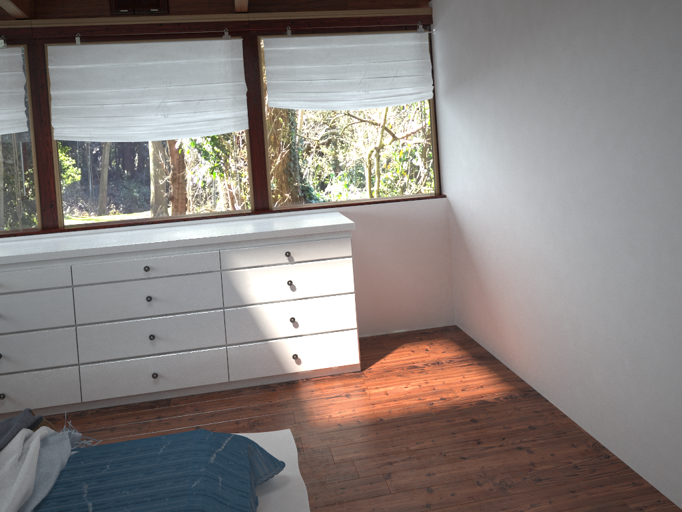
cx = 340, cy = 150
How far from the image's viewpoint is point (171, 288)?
319 cm

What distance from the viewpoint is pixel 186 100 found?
381 centimetres

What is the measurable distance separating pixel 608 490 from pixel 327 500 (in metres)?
1.05

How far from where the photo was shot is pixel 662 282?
205 cm

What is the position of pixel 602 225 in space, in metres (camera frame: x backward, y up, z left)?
(-2.36, -0.30, -1.06)

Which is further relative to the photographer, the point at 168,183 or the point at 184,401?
the point at 168,183

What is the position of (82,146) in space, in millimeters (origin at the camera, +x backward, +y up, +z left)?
(-3781, 27, 1679)

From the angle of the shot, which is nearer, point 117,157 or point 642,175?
point 642,175

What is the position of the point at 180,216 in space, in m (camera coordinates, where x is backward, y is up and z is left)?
(-3.90, -0.44, 1.07)

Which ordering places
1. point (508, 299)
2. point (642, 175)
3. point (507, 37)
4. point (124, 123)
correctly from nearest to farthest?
point (642, 175) → point (507, 37) → point (508, 299) → point (124, 123)

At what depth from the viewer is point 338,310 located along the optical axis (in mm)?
3361

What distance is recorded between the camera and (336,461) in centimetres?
248

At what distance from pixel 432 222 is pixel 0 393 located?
275 centimetres

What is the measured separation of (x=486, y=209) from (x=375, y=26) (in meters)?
1.51

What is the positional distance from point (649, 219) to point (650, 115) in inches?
14.7

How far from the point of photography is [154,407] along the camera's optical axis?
10.3 ft

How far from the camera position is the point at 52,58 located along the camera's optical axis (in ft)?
12.0

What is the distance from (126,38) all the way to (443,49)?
2113 mm

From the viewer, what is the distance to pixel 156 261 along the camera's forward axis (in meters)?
3.18

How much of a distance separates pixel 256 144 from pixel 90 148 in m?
1.08

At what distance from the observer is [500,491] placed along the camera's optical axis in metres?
2.20

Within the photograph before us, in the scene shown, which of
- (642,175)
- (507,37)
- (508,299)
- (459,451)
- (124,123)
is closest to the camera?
(642,175)
